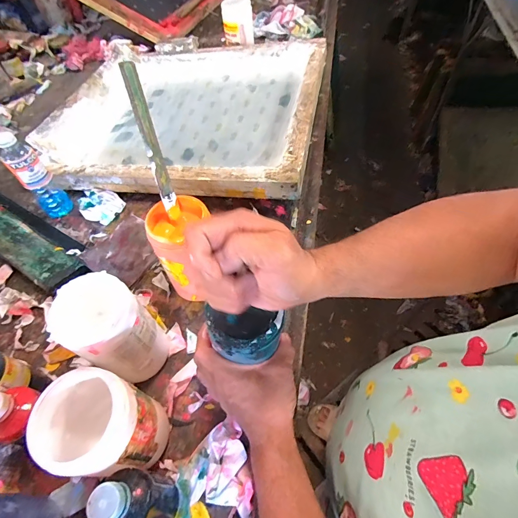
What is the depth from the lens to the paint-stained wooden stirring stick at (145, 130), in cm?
43.3
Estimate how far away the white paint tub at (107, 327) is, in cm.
44.5
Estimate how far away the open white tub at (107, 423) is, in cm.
37.8
